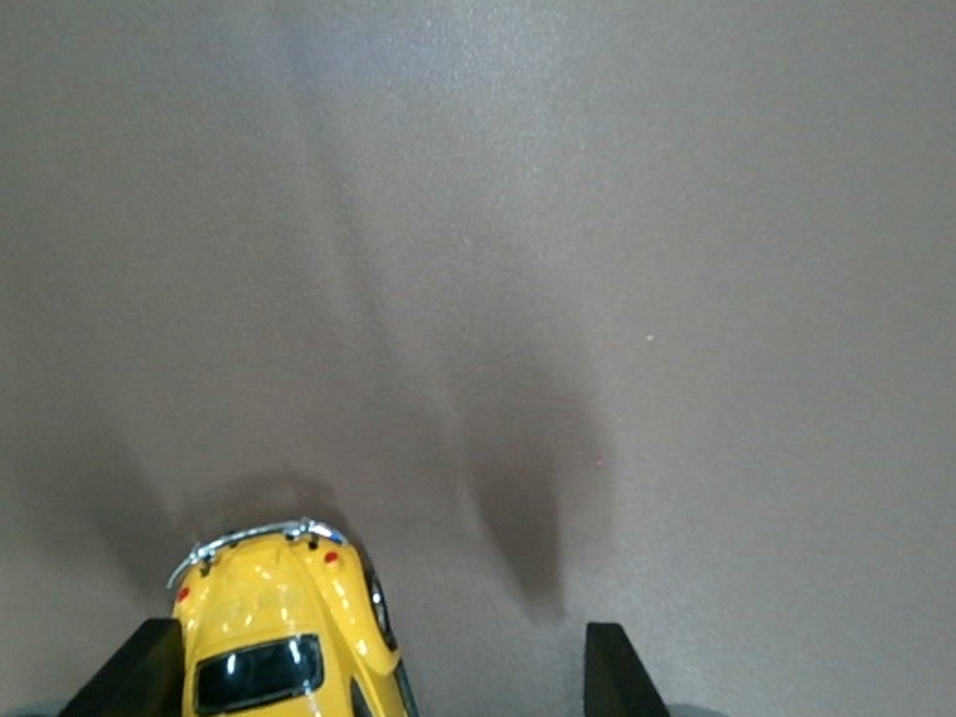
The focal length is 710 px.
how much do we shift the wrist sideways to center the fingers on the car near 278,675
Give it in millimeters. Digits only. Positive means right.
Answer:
-20
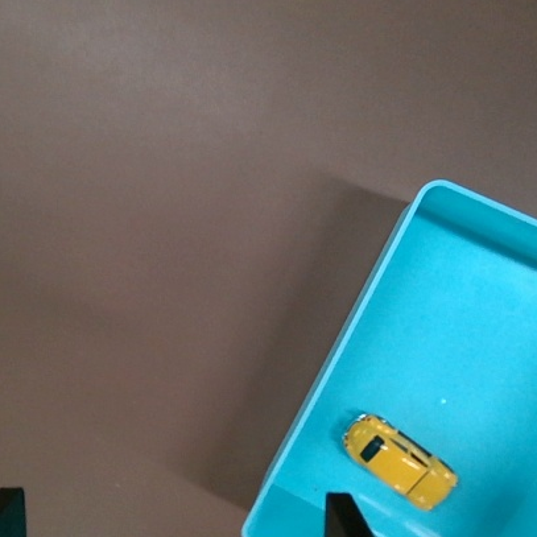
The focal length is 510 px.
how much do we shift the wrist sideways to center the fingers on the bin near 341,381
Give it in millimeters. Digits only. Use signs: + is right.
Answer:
136
